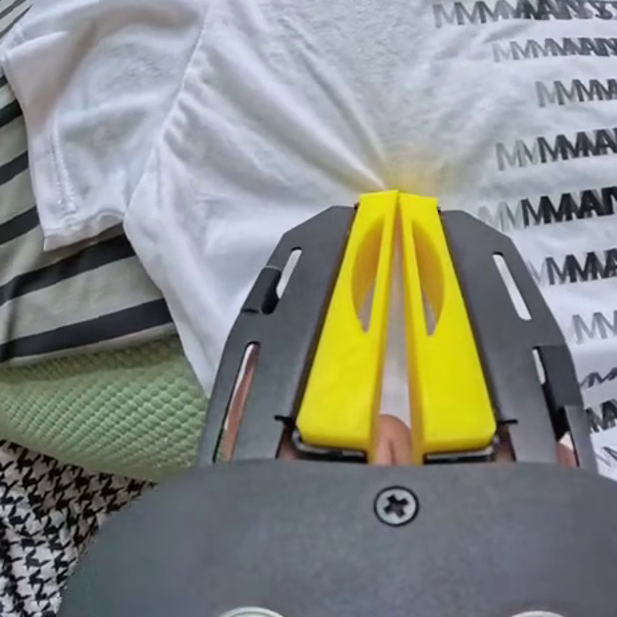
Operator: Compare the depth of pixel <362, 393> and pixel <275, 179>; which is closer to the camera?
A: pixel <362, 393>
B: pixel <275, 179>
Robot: A
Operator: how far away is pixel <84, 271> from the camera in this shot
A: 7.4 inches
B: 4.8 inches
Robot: A
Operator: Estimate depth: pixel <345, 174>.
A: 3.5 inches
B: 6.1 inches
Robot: B
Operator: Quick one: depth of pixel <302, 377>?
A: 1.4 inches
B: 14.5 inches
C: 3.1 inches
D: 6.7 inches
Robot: C
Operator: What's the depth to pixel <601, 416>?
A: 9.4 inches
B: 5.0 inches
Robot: B
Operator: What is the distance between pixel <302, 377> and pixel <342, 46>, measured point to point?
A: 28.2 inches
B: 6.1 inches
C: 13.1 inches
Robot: B
